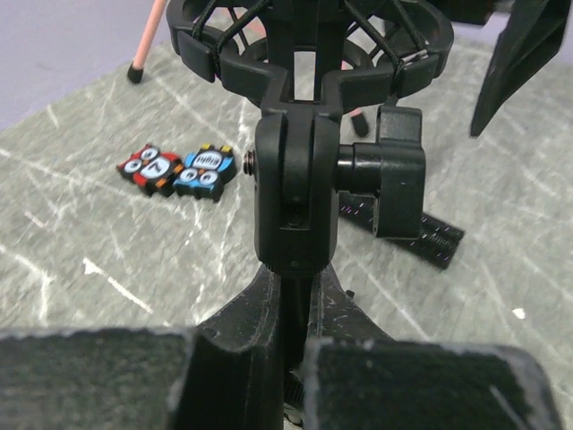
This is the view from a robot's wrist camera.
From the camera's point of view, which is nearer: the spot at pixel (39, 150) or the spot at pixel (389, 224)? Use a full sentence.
The spot at pixel (39, 150) and the spot at pixel (389, 224) differ in depth, and the closer of them is the spot at pixel (389, 224).
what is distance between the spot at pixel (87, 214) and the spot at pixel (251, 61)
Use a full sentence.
Measured in 3D, the distance from the spot at pixel (87, 214) to the spot at pixel (251, 61) is 37.0 cm.
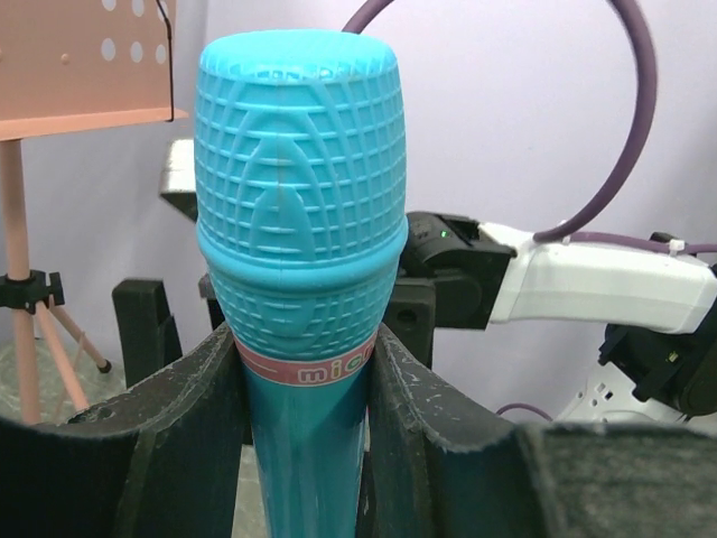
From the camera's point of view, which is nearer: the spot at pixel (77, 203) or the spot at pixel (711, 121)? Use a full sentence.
The spot at pixel (77, 203) and the spot at pixel (711, 121) differ in depth, and the closer of them is the spot at pixel (711, 121).
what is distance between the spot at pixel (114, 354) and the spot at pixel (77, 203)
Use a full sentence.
Measured in 3D, the distance from the spot at pixel (114, 354) to the spot at pixel (77, 203) is 26.1 cm.
